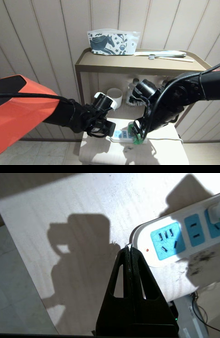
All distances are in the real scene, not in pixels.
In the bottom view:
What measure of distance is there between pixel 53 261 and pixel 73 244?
0.035 meters

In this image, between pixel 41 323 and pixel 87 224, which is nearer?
pixel 87 224

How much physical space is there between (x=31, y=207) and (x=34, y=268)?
0.258 ft

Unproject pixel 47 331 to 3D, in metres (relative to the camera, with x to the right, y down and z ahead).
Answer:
(-0.412, 0.507, 1.012)

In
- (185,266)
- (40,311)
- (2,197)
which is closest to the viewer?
(2,197)

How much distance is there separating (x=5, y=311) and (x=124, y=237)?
105.2 centimetres

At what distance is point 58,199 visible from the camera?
0.642 feet

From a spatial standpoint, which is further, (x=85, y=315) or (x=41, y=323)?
(x=41, y=323)

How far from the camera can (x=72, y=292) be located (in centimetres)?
21.3

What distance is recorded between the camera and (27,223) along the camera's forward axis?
19.6cm

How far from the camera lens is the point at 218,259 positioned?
0.722 ft

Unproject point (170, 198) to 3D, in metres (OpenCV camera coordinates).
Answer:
(0.084, -0.079, 0.205)

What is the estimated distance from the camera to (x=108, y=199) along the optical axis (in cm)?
20.1

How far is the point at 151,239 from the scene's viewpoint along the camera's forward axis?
18.6 centimetres

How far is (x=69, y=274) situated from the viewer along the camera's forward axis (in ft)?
0.686

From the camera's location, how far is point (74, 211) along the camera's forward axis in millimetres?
199

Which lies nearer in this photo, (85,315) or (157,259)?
(157,259)

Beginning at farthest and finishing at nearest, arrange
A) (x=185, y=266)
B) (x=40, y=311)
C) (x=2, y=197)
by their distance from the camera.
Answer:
(x=40, y=311) → (x=185, y=266) → (x=2, y=197)

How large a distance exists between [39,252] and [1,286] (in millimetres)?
911

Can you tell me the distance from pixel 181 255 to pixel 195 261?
4.5 centimetres

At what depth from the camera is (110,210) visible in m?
0.202

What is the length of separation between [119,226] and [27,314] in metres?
1.006

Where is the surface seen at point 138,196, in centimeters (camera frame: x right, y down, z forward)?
(3.9, -8.0, 20.3)
